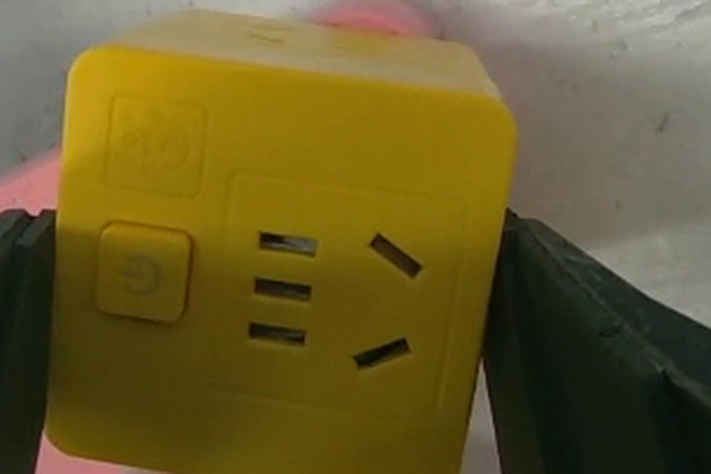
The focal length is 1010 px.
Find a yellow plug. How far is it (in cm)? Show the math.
Location: (286, 149)
Opposite edges: (56, 219), (488, 285)
Size in the image = √((488 - 56)² + (285 - 219)²) = 437 px
Real size ≈ 5.7 cm
Depth = focal length · real size / size in the image = 1010 · 5.7 / 437 = 13.2 cm
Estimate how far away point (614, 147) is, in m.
0.19
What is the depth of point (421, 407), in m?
0.13
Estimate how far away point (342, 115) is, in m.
0.13
